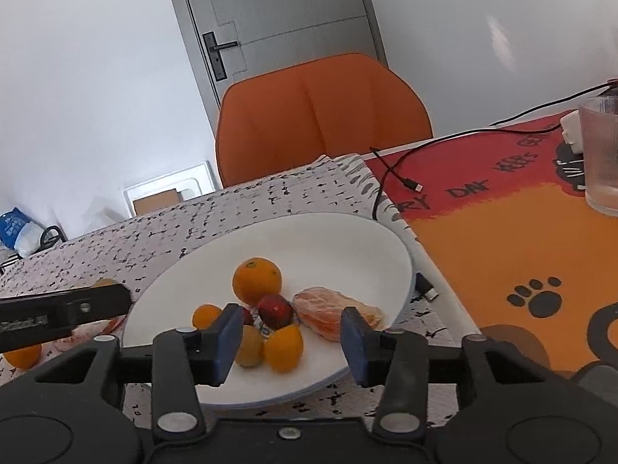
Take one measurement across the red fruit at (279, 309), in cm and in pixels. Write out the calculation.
True size: about 2.2 cm
Edge pixels: (260, 319), (290, 304)
Apparent size = sqrt((290 - 260)^2 + (319 - 304)^2) = 34 px
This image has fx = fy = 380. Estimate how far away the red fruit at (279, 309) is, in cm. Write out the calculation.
Depth = focal length * true size / apparent size = 380 * 2.2 / 34 = 24.6 cm
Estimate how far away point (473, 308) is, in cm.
23.0
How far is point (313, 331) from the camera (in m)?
0.241
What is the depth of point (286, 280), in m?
0.300
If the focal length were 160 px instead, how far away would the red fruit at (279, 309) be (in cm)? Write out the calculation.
Depth = focal length * true size / apparent size = 160 * 2.2 / 34 = 10.4 cm
